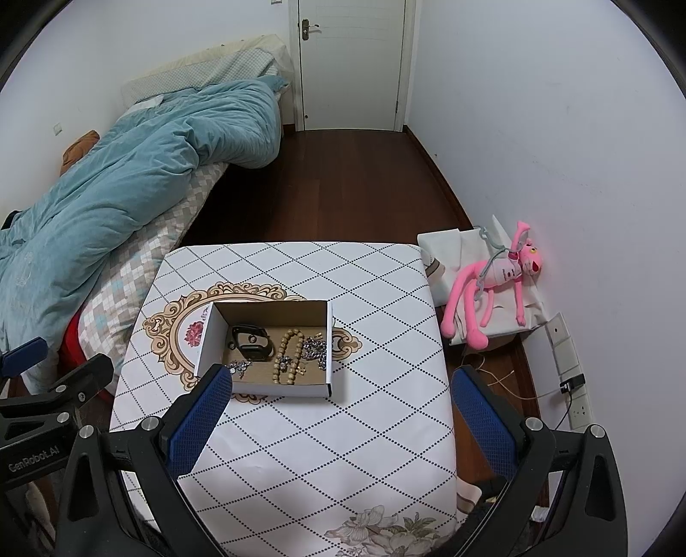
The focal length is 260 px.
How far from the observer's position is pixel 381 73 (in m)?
1.532

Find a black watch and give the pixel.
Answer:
[253,343]

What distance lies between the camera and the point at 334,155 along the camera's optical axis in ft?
5.427

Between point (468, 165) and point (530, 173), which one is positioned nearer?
point (530, 173)

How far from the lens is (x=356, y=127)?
1959 mm

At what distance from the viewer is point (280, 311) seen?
0.382 meters

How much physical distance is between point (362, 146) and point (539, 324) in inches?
65.82

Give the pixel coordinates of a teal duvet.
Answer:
(107, 193)

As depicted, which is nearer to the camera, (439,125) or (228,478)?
(228,478)

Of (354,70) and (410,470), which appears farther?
(354,70)

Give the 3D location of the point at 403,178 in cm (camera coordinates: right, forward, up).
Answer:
(38.1, 149.6, 69.5)

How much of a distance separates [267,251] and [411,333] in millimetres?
316

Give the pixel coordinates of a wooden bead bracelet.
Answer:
(287, 356)

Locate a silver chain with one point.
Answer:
(315, 349)

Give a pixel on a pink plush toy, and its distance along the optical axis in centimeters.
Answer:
[493, 283], 73.9 centimeters

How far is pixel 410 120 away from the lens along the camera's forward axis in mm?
1781

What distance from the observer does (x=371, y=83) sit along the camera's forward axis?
1.606 meters

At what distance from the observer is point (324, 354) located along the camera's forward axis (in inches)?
14.91

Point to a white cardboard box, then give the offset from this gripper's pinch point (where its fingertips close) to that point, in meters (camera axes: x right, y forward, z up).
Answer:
[206,339], offset (-0.188, 0.200, -0.030)

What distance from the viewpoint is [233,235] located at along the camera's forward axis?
1176 mm

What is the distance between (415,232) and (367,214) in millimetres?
254

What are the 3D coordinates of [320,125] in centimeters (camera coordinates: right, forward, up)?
(-17.6, 192.9, 140.5)

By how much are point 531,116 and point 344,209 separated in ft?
3.177
